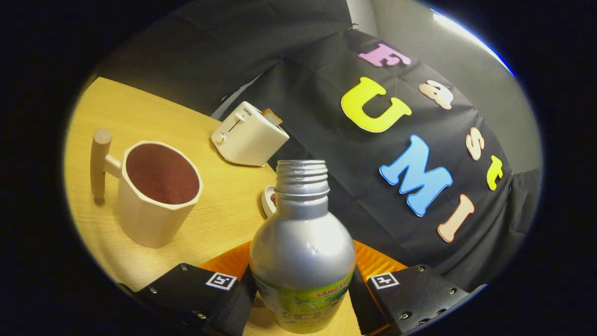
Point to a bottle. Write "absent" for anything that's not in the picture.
(301, 248)
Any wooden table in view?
Yes.
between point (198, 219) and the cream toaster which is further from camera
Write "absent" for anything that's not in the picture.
The cream toaster.
